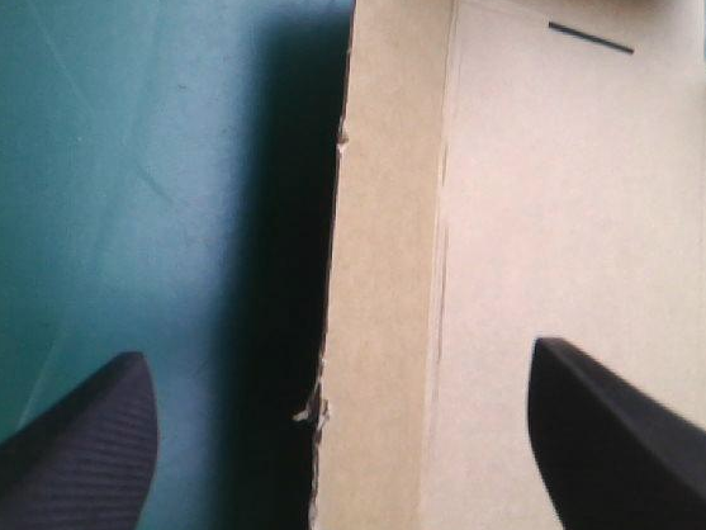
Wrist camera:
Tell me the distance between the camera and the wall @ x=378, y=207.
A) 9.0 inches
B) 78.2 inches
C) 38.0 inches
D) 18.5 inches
A
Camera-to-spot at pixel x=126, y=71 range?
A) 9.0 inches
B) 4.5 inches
A
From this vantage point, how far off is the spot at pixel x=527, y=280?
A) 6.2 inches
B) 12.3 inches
B
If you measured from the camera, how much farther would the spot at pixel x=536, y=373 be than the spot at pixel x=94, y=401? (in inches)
0.8 inches
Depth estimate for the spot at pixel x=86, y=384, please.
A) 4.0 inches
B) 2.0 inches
A
